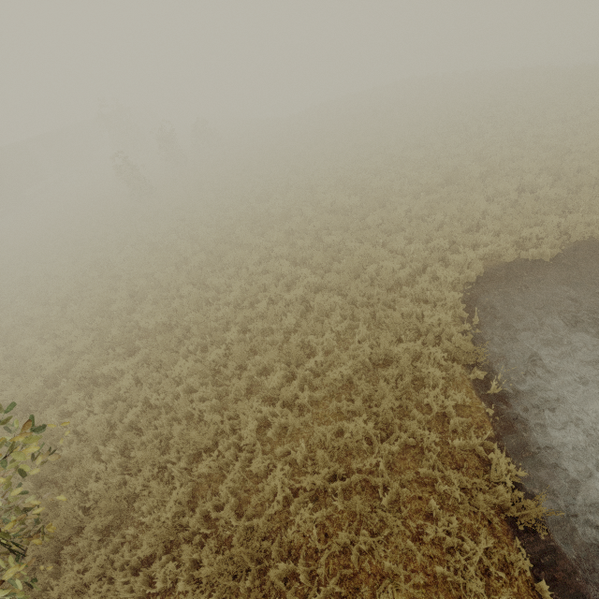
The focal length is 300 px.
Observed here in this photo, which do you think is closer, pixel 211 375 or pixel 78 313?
pixel 211 375

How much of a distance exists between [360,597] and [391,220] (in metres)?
10.6

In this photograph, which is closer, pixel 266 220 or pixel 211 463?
pixel 211 463

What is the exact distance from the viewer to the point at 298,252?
36.5 feet

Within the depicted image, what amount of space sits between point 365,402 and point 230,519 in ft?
10.3

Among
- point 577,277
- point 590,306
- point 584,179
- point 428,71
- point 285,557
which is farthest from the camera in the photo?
point 428,71

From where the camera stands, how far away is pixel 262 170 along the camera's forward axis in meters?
19.8

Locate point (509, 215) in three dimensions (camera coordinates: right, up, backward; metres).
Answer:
(7.01, 2.79, -9.99)

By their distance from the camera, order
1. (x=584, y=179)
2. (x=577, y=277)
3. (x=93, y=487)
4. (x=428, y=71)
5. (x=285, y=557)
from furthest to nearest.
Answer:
(x=428, y=71), (x=584, y=179), (x=577, y=277), (x=93, y=487), (x=285, y=557)

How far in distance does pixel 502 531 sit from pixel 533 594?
69 centimetres

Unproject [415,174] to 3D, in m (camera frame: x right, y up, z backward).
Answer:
(5.35, 5.79, -13.88)

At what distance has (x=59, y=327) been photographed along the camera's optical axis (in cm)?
1106

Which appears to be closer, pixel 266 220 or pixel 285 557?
pixel 285 557

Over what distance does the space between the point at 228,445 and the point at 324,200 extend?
11746 mm

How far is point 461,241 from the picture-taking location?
368 inches

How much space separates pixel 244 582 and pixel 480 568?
3.44 m

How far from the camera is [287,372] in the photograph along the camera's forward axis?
723 centimetres

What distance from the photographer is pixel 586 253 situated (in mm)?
8242

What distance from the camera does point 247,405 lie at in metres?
6.57
